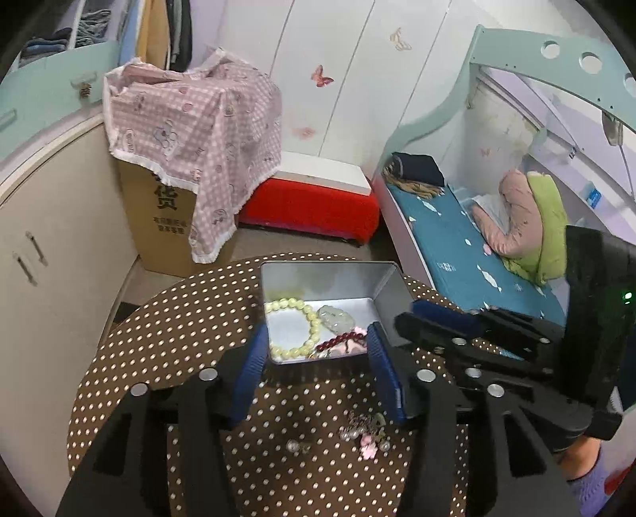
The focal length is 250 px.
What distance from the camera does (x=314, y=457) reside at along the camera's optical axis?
16.5 centimetres

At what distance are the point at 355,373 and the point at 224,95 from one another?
0.716 meters

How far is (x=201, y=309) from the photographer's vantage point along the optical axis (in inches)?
9.30

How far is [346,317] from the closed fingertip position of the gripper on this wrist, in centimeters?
14.1

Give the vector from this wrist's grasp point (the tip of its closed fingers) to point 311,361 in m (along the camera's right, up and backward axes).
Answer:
(-0.005, -0.031, -0.032)

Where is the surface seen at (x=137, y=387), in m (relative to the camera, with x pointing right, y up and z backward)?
(-0.062, -0.042, -0.059)

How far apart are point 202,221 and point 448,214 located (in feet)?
4.101

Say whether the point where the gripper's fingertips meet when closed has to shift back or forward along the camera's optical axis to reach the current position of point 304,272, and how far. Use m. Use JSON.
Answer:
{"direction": "forward", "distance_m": 0.104}

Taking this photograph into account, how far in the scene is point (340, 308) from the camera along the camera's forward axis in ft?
0.896

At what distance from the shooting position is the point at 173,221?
2.727ft

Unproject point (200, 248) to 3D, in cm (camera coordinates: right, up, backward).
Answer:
(-37.1, 5.5, -70.9)

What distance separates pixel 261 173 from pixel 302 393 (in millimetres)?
1083

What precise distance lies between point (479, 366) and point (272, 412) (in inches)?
6.66

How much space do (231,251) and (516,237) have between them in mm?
1534

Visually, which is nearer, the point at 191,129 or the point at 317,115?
the point at 191,129

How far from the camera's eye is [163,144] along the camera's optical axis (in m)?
0.572

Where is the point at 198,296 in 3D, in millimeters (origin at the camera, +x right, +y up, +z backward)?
(-131, -33, -245)

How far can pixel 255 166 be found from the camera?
1.040 m

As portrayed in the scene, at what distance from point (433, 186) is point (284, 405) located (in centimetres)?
143.8

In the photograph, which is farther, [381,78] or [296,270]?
[381,78]

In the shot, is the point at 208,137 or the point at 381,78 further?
the point at 381,78

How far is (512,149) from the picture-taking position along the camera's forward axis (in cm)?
127.7

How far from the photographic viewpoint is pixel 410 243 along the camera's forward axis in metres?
1.041

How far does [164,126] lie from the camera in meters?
0.539

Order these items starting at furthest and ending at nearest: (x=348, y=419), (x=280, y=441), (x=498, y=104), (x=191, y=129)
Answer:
1. (x=498, y=104)
2. (x=191, y=129)
3. (x=348, y=419)
4. (x=280, y=441)

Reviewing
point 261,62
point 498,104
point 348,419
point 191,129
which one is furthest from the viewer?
point 498,104

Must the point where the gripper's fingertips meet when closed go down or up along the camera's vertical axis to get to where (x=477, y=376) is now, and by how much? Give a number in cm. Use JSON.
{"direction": "down", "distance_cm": 1.8}
